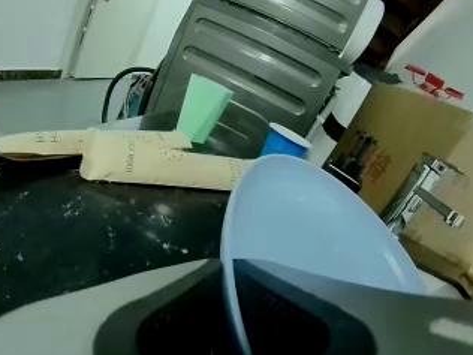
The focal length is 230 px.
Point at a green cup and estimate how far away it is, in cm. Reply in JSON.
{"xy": [205, 111], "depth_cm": 32.1}
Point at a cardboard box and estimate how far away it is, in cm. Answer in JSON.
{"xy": [428, 146], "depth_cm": 39.8}
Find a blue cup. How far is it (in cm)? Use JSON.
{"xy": [285, 140], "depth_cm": 31.7}
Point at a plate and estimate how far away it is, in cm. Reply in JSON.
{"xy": [316, 222], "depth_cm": 19.2}
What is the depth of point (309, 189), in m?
0.205
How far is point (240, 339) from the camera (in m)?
0.082
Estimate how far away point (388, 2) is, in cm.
135.9
